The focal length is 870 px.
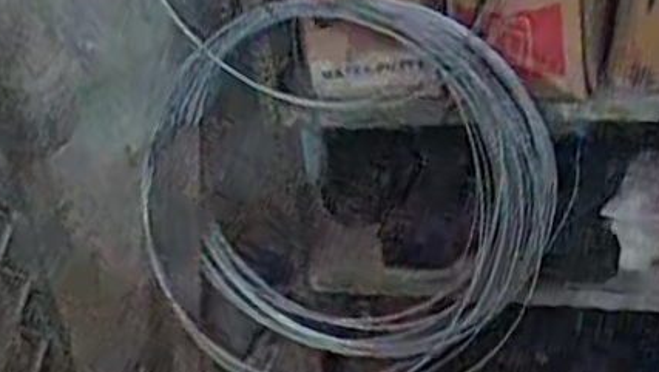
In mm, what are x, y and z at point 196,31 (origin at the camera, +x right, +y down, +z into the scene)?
(-226, -263, 1486)

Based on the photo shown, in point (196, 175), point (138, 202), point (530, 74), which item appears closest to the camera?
point (530, 74)

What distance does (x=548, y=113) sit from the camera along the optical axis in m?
1.378

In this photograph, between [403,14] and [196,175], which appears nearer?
[403,14]

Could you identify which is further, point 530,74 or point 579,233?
point 579,233

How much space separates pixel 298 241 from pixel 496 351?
18.50 inches

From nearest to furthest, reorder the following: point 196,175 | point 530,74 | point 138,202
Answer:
1. point 530,74
2. point 138,202
3. point 196,175

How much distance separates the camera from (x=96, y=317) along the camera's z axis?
1541 mm

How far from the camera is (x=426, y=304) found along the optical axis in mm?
1629

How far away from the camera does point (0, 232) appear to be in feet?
3.932

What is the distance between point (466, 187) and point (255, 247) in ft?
1.756

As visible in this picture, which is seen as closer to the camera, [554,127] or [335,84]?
[554,127]

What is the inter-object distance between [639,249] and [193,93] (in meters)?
0.941

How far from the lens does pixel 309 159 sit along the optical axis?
65.14 inches

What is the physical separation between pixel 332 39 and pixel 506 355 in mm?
705

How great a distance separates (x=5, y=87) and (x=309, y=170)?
1.959 feet

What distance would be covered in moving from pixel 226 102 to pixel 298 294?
543 mm

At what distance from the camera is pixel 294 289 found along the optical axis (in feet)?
6.362

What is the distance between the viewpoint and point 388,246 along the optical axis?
1.813 meters

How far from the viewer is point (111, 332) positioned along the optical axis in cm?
158.3

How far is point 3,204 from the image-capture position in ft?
3.914

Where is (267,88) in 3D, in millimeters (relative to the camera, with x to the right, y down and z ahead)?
(-109, -171, 1531)

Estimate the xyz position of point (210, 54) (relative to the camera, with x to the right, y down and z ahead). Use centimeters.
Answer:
(-20.5, -22.6, 150.3)
